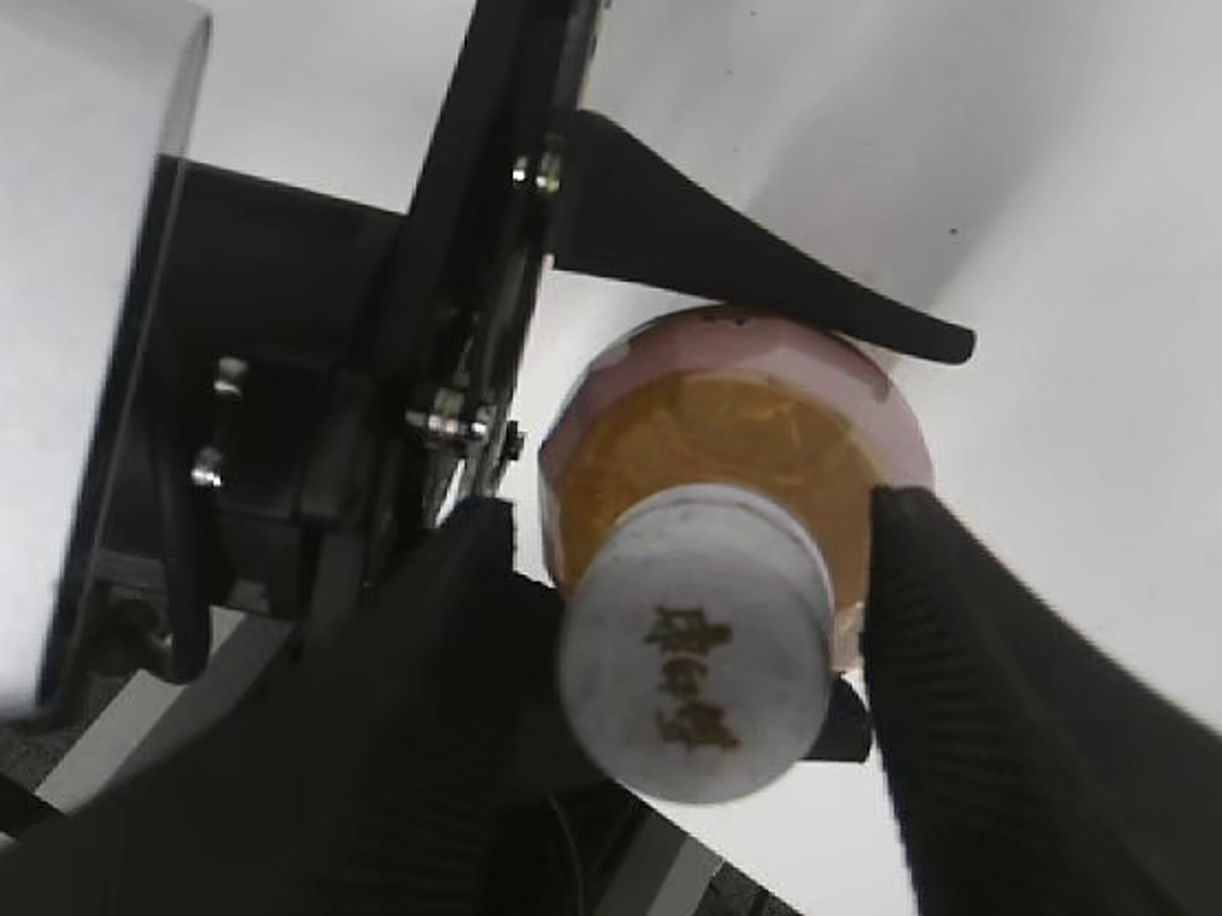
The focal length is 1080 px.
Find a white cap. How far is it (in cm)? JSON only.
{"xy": [694, 639], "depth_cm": 10.9}
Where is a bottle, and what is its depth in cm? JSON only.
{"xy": [714, 454], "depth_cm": 14.8}
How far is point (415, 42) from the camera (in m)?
0.326
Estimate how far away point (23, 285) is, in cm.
9.1
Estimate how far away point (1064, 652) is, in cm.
8.5
